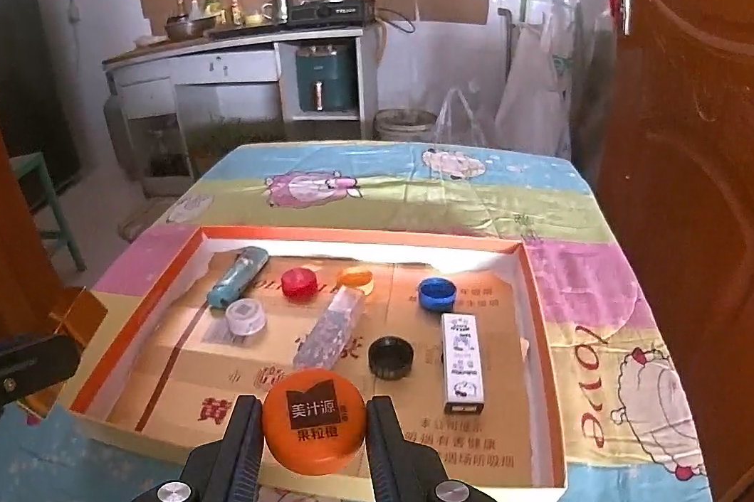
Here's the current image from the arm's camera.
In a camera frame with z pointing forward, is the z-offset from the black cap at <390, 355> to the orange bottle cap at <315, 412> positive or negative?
negative
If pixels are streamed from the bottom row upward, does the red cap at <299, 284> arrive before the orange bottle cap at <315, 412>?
no
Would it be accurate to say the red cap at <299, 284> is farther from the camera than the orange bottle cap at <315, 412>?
yes
